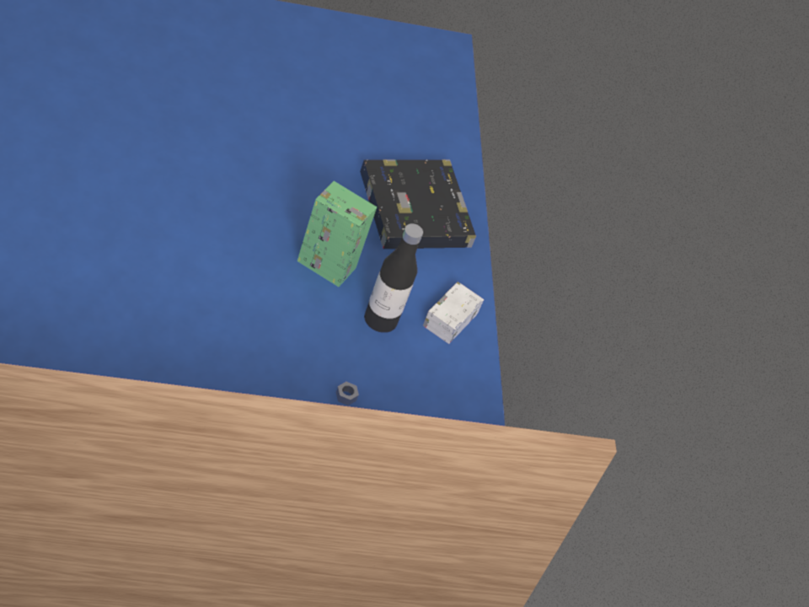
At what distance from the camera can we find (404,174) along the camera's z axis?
3.034 meters

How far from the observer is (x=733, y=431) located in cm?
377.2

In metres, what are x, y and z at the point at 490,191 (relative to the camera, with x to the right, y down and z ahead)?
(0.213, -0.278, 4.080)

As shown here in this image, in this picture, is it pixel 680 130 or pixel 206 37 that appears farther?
pixel 680 130

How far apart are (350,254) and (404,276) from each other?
0.428 feet

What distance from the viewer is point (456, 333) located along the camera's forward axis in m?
2.841

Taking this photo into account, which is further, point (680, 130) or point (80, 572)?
point (680, 130)

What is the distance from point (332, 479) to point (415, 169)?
3.055 feet

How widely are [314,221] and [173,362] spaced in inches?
13.64

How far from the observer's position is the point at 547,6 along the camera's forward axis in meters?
4.618

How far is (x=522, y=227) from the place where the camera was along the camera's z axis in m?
4.028

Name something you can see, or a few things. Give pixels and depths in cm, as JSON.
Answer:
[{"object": "bottle", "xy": [394, 283], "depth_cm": 272.5}, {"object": "box", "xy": [336, 233], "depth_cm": 278.4}]

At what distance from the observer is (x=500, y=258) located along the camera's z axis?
394.1 centimetres

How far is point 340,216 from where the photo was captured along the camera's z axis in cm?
275.3

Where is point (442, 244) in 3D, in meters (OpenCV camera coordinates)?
(0.070, -0.106, 2.977)

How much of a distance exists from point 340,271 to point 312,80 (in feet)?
1.705

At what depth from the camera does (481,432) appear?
86.78 inches

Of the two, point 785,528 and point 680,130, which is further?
point 680,130
